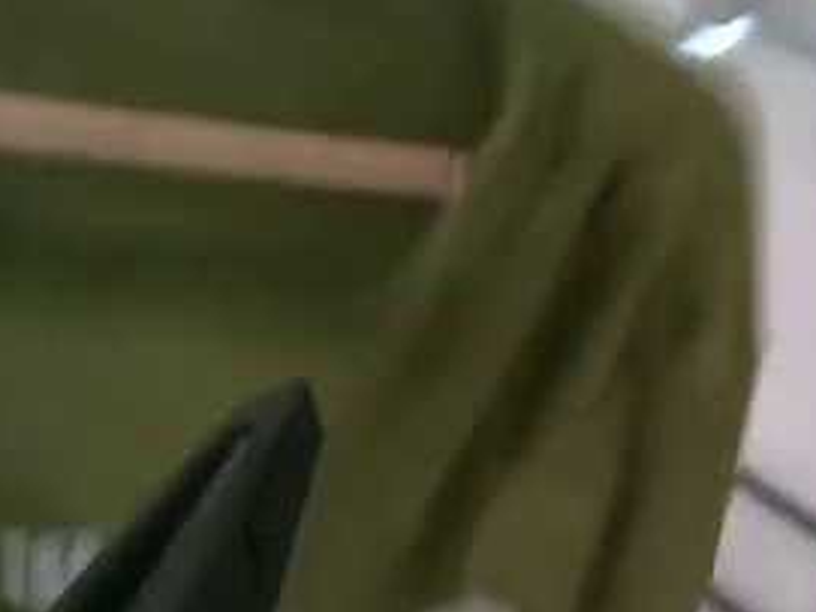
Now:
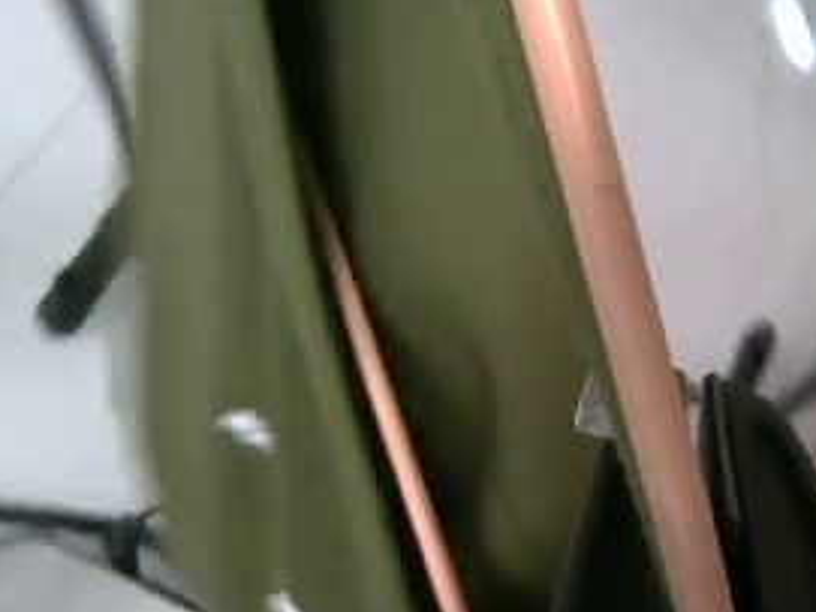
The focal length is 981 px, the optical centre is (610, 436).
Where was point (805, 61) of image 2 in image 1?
out of view
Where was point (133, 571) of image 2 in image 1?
out of view
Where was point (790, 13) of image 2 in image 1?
out of view
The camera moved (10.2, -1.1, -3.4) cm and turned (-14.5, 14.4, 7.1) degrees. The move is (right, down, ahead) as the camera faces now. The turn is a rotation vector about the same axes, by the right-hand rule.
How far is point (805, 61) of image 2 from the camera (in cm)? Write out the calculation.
In image 1: out of view, so can't triangulate
Depth by eye ≈ 137.8 cm
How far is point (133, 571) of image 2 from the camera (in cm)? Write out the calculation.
In image 1: out of view, so can't triangulate
Depth by eye ≈ 79.1 cm
